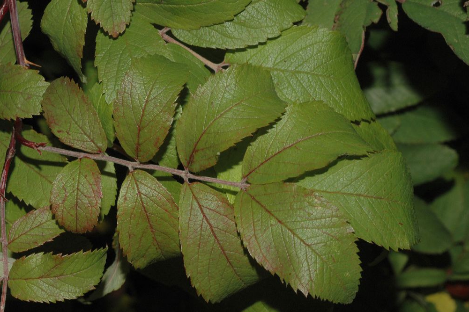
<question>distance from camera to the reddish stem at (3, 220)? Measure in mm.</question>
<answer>210</answer>
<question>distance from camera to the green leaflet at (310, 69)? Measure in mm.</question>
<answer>211</answer>
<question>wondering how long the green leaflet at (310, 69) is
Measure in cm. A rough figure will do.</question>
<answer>4</answer>
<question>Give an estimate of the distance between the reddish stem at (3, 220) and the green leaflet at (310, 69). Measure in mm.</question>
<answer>96</answer>
